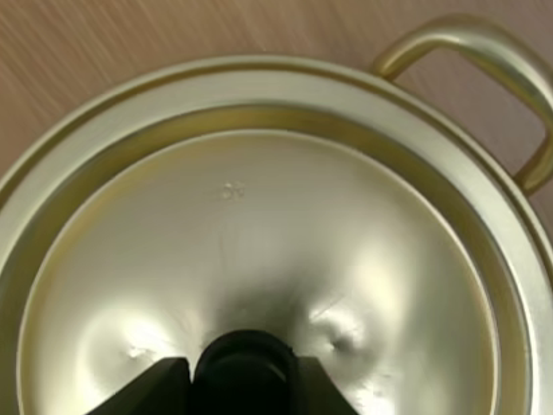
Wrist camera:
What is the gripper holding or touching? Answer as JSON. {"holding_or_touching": "black knob"}
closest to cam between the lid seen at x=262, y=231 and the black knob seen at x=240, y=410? the black knob
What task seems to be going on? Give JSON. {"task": "lifting or placing a pot lid"}
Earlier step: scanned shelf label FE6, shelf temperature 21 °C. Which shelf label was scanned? Shelf label FE6
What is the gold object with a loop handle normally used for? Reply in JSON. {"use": "cooking food"}
